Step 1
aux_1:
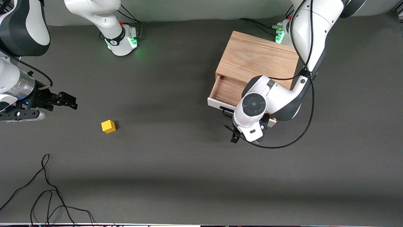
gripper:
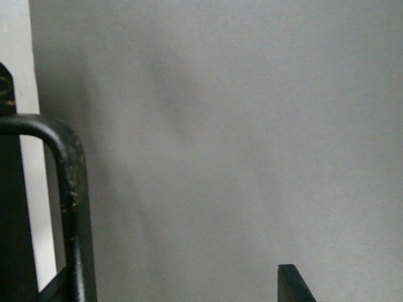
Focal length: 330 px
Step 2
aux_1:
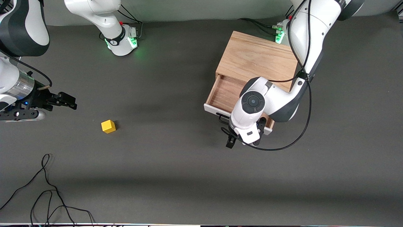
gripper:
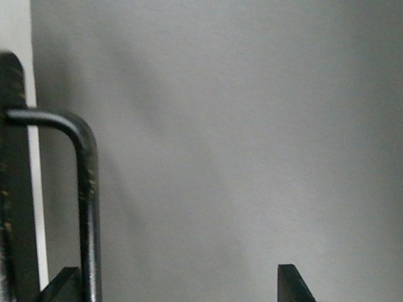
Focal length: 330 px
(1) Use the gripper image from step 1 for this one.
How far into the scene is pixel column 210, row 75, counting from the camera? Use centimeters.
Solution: approximately 26.5 cm
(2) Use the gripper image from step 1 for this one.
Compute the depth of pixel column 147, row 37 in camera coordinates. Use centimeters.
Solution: approximately 26.3 cm
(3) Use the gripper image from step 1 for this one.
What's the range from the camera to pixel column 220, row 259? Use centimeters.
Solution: approximately 29.1 cm
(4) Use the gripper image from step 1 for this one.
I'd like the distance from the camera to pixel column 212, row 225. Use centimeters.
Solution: approximately 28.6 cm
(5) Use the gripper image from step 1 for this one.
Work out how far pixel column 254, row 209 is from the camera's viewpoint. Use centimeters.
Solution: approximately 28.1 cm
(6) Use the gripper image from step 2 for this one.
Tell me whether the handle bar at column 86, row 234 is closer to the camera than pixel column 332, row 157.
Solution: yes
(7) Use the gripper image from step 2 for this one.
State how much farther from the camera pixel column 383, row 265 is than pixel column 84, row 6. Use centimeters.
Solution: approximately 6.5 cm
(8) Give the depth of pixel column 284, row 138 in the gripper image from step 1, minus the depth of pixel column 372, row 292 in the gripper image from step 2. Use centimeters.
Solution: -5.6 cm
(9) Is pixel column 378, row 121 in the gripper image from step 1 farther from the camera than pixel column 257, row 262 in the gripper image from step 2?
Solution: no
